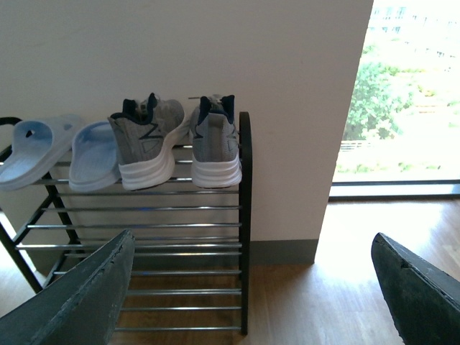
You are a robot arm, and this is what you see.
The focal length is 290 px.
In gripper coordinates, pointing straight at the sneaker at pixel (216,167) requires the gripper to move down.
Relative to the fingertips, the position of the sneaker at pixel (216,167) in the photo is higher.
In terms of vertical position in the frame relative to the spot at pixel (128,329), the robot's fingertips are further up.
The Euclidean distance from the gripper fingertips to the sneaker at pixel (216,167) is 327 mm.
